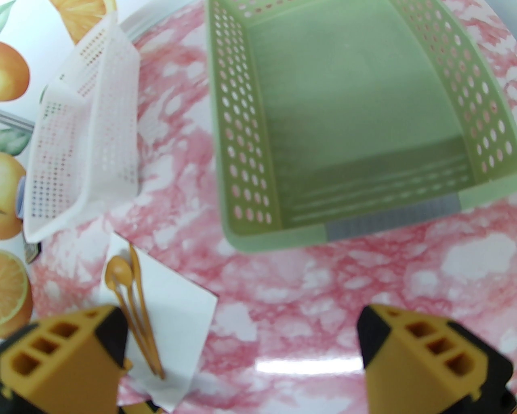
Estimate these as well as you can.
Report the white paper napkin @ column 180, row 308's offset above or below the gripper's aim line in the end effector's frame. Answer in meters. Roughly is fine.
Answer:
It's 0.16 m down.
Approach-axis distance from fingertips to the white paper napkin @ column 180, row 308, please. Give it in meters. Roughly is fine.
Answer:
0.13 m in the pointing direction.
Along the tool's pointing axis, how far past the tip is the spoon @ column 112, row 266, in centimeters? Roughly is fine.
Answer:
Estimated 18 cm.
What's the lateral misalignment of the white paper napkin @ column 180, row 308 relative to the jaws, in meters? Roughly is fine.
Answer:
0.07 m to the left, more or less.
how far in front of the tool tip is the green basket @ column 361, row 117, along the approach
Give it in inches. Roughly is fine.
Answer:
About 7 in along the axis.
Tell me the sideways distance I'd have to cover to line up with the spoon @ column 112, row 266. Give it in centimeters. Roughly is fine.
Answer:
Looks like 17 cm to the left.
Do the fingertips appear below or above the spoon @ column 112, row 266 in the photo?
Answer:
In the photo, the fingertips are below the spoon @ column 112, row 266.
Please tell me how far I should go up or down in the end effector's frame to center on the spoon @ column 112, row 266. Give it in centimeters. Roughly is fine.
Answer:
Move the gripper 14 cm down.
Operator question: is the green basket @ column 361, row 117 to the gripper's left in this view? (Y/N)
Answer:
N
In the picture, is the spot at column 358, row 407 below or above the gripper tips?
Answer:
In the picture, the spot at column 358, row 407 is below the gripper tips.
